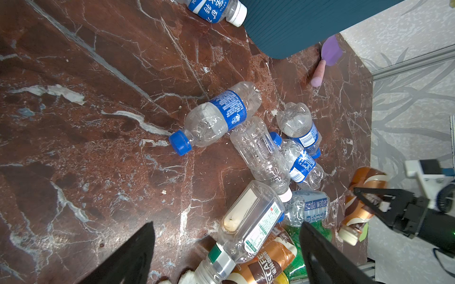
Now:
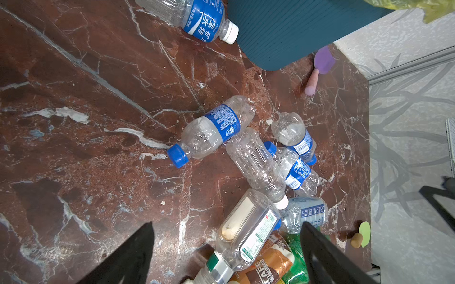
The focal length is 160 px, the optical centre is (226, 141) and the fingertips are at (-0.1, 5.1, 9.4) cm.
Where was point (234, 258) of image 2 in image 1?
[237, 250]
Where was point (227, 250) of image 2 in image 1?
[229, 241]
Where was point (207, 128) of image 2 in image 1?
[212, 115]
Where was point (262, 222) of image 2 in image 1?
[267, 214]
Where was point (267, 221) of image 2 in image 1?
[272, 214]
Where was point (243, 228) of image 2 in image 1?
[247, 220]
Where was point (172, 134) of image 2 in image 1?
[174, 121]
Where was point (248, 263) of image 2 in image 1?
[251, 255]
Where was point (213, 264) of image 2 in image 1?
[215, 256]
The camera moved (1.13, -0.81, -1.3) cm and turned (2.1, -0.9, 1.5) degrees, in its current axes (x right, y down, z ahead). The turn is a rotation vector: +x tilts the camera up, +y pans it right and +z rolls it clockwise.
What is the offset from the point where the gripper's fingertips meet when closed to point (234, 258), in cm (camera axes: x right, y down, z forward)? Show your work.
Match in image 1: (237, 250)
Lens distortion: small
Corrected for the turn = (237, 250) rotated by (-2.1, 0.9, -1.5) degrees = (243, 259)
Parallax in x = 243 - 234 = 9 px, too small to triangulate
Depth: about 23.4 cm
Right of the camera: about 1.2 cm
Down from the camera: about 16.0 cm
From the fingertips = (right, down, depth) - fingertips = (1.2, 16.0, 23.4) - (-0.1, 5.1, 9.4) = (1.3, 10.9, 14.0) cm
Between the fingers? no
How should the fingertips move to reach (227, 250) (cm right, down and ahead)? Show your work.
Match in image 1: (229, 241)
Lens distortion: small
Corrected for the turn = (229, 241) rotated by (-2.1, 0.9, -1.5) degrees = (234, 249)
Parallax in x = 234 - 227 = 7 px, too small to triangulate
Depth: about 24.0 cm
Right of the camera: about 0.1 cm
Down from the camera: about 15.3 cm
From the fingertips = (right, down, depth) - fingertips = (0.1, 15.3, 24.0) - (-0.1, 5.1, 9.4) = (0.2, 10.2, 14.6) cm
Between the fingers? no
